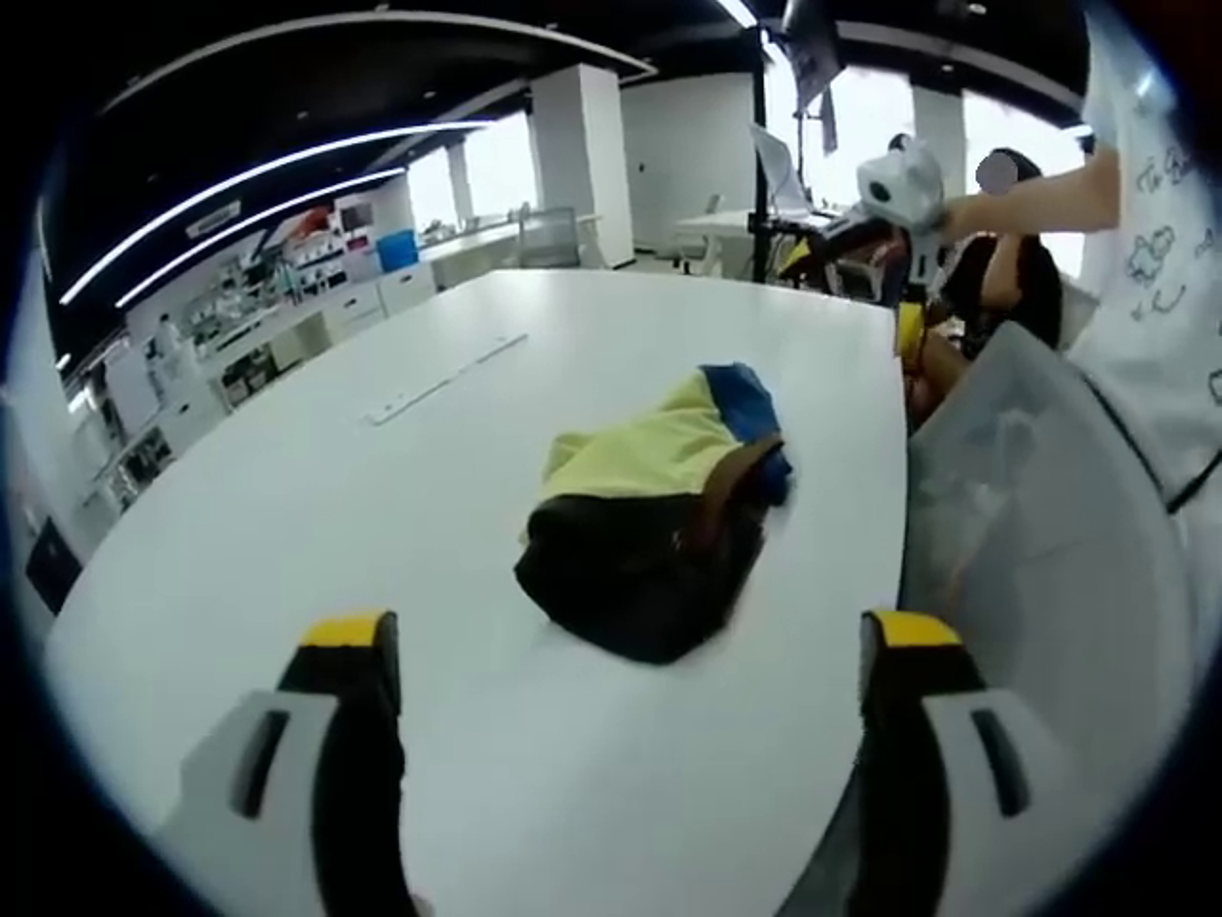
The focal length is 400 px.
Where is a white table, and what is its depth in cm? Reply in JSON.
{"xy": [325, 516], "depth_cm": 32.5}
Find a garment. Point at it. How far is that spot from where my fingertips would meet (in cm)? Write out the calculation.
Where the fingertips would meet: at (618, 604), depth: about 12.4 cm
Garment: at (661, 516), depth: about 23.3 cm
Ahead = object depth - fingertip depth = 23.3 - 12.4 = 10.9 cm
Right of the fingertips: about 2.3 cm
Down from the fingertips: about -1.1 cm
Straight-line distance = sqrt(ahead^2 + right^2 + down^2) = sqrt(10.9^2 + 2.3^2 + (-1.1)^2) = 11.2 cm
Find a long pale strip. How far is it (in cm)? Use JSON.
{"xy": [443, 381], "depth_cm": 53.7}
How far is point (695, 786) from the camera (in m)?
0.146
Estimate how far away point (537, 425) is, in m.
0.422
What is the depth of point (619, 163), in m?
3.918
